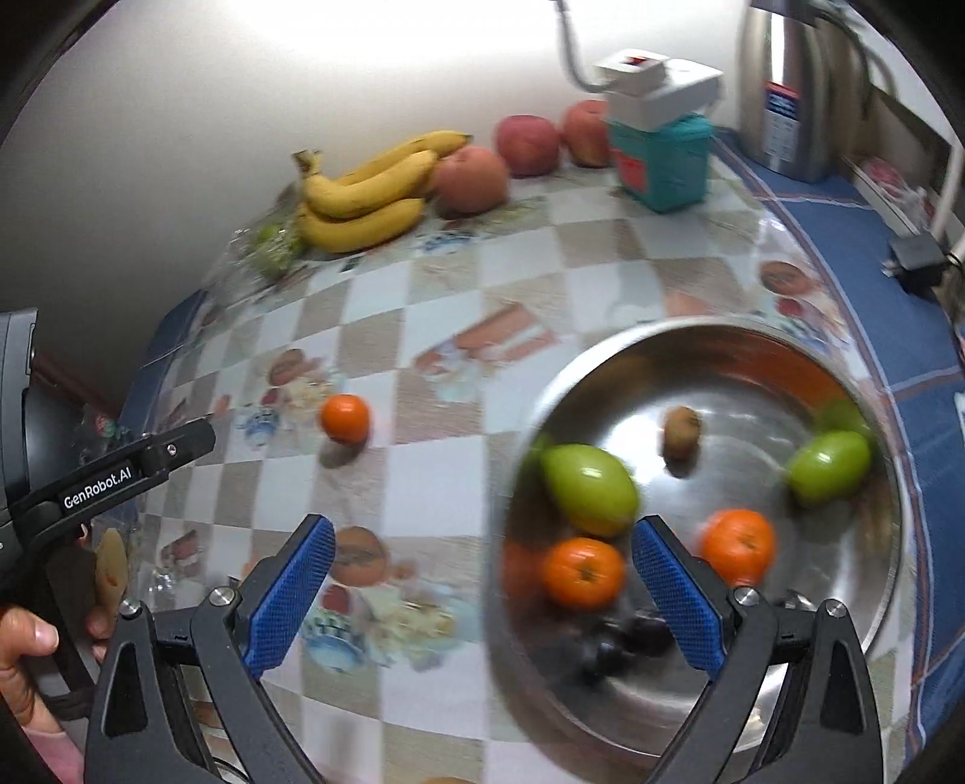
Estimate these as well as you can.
Which of the longer oval green fruit located at (591, 485) or the small brown round fruit located at (681, 426) would leave less free room in a box after being packed? Answer: the longer oval green fruit
Suppose a sheet of paper hides the photo's left half. Would most of the small brown round fruit located at (681, 426) be hidden? Answer: no
To push the small brown round fruit located at (681, 426) off the nearer of the photo's left and right edges, which side of it do I poke, left or right? Answer: left
